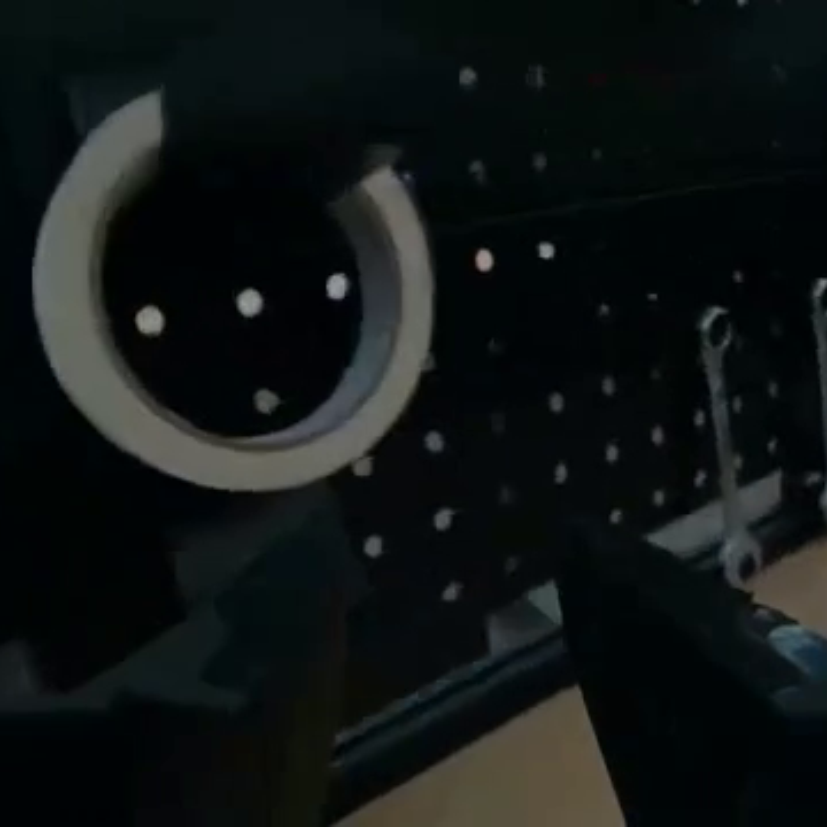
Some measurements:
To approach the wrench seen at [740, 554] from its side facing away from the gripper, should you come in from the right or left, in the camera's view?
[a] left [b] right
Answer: b
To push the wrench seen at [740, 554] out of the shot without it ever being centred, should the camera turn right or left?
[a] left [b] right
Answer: a
